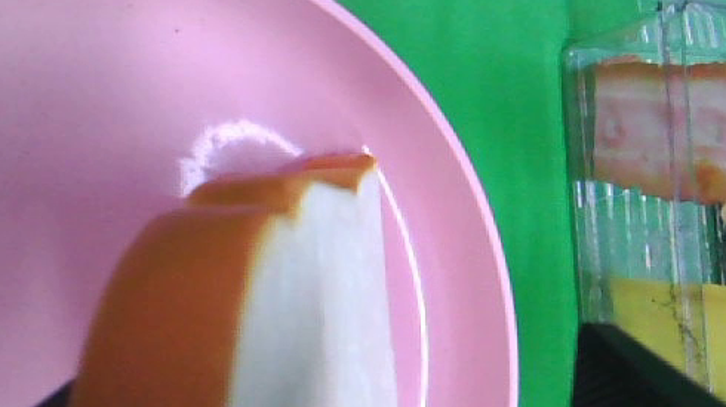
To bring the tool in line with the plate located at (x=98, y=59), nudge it left.
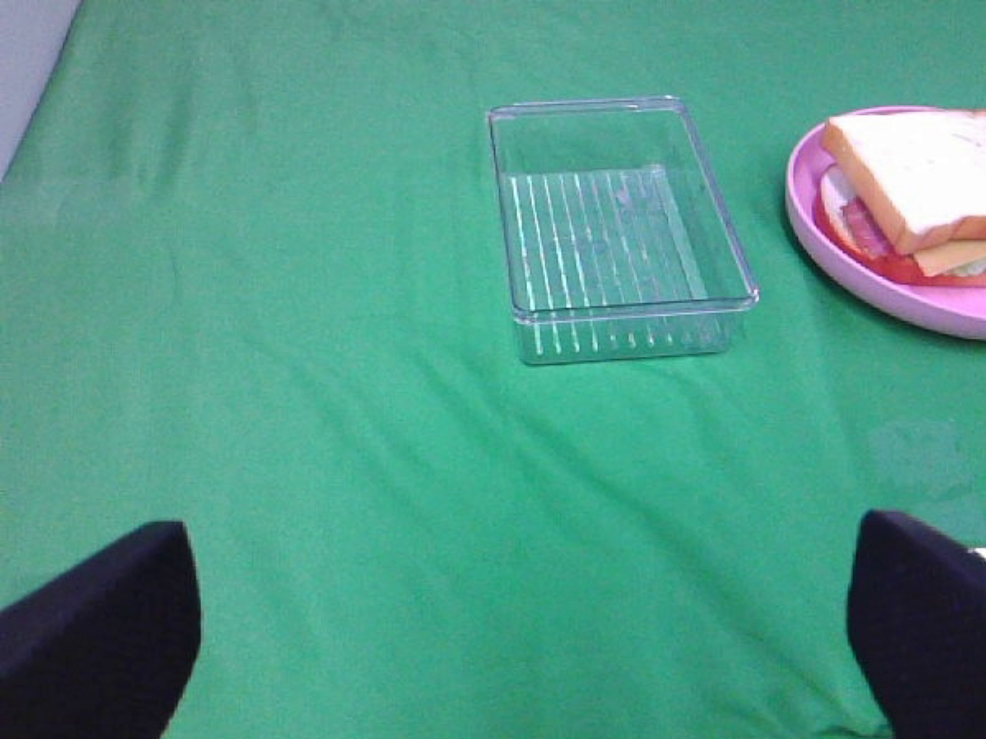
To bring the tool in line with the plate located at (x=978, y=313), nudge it right.
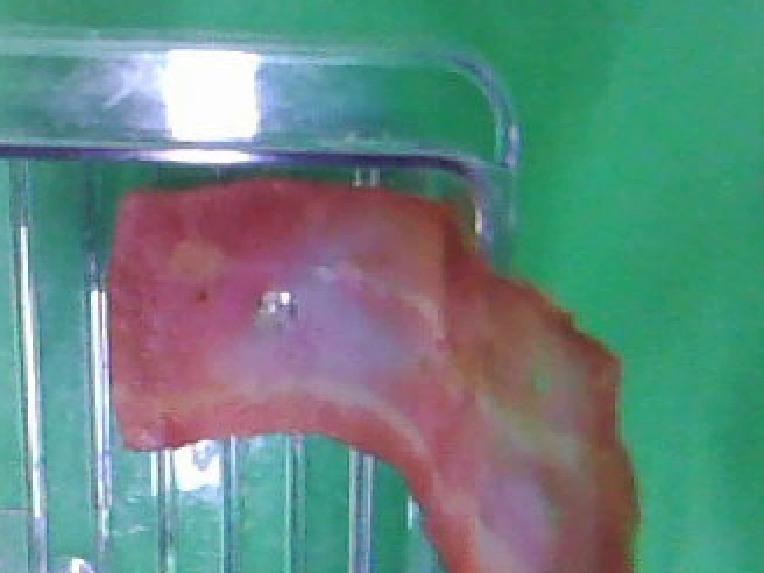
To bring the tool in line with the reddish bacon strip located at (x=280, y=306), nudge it left.
